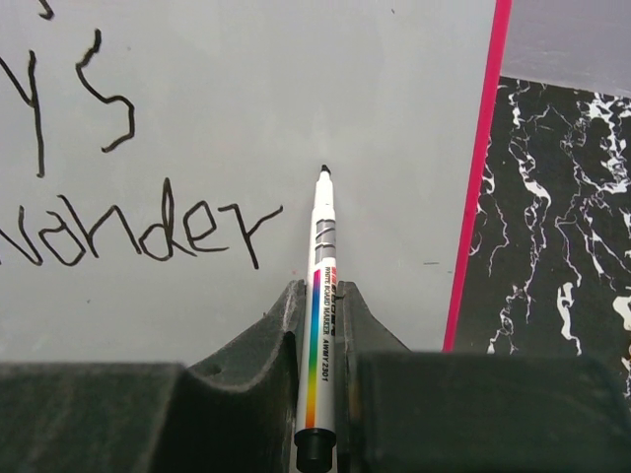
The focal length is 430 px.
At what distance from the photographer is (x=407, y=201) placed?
208mm

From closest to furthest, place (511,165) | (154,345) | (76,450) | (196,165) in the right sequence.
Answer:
1. (76,450)
2. (196,165)
3. (154,345)
4. (511,165)

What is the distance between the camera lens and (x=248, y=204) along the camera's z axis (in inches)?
8.38

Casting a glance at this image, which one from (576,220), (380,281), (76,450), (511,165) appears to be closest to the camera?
(76,450)

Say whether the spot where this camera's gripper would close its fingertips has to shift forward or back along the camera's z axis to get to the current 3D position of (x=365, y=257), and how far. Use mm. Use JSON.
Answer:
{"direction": "forward", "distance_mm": 80}

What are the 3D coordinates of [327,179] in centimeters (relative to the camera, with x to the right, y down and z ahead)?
(0.6, -2.6, 19.5)

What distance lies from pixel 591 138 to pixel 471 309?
0.837 ft

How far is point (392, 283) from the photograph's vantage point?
0.239m

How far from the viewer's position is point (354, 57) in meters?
0.170

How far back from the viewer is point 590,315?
330mm

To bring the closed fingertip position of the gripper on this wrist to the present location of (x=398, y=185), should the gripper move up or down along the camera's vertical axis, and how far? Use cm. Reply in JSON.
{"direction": "up", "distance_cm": 4.4}

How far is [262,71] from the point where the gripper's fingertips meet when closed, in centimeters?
9.3

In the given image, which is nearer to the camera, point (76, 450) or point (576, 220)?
point (76, 450)

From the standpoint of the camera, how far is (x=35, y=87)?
0.182 meters

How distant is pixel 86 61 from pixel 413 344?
226 mm

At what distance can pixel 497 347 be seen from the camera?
32.1cm

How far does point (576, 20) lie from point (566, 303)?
31.6 centimetres

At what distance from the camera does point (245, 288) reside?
246 mm

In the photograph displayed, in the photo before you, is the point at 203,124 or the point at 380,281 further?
the point at 380,281

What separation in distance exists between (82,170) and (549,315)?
337 mm

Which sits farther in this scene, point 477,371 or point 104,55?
point 104,55

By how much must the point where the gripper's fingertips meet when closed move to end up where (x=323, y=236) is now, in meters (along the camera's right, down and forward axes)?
(0.001, -0.019, 0.011)

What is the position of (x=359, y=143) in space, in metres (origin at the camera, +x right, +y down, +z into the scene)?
(0.020, -0.042, 0.192)

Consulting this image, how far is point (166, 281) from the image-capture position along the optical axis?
0.244 metres

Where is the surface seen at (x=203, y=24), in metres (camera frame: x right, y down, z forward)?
(-0.042, -0.081, 0.165)

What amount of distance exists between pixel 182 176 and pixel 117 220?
0.146 ft

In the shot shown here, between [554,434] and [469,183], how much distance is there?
0.606 feet
